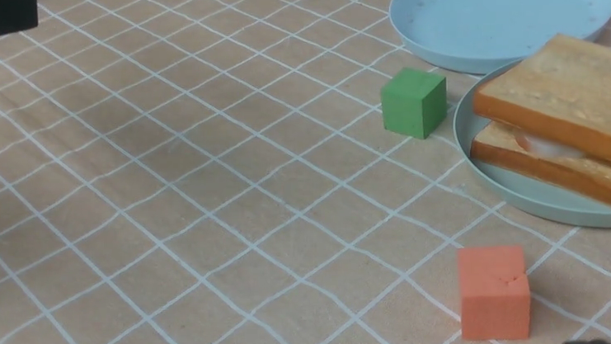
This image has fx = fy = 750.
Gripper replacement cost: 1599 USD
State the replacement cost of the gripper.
The gripper's replacement cost is 1599 USD.
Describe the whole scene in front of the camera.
A tan surface with a grid of white lines holds a green cube and an orange-red cube. On the right, a toasted-looking sandwich sits on a pale plate, with a light blue dish behind it. Dark shapes show at the upper left corner and the lower right edge.
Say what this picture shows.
The picture shows two coloured cubes, a sandwich on a plate and a light blue dish on a tan surface with a white grid.
What's the camera-distance offset of point (559, 221) beyond the orange-red cube at (494, 291)?
~2.9in
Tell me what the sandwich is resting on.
The sandwich is on a pale grey-green plate.
